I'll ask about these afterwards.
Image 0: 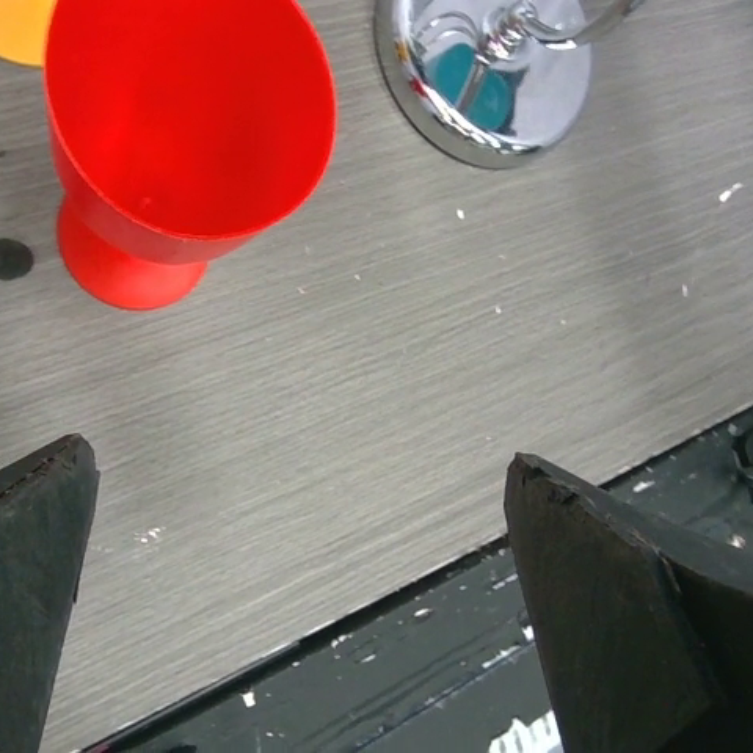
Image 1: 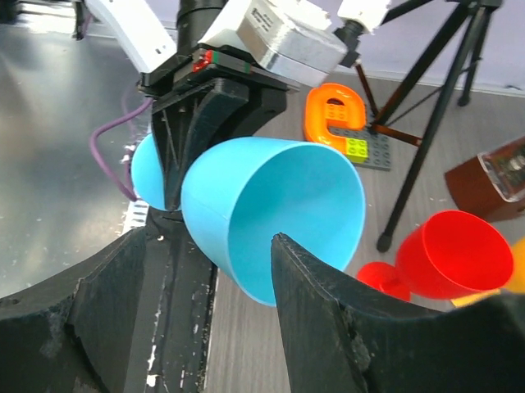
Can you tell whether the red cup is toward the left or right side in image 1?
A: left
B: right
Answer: B
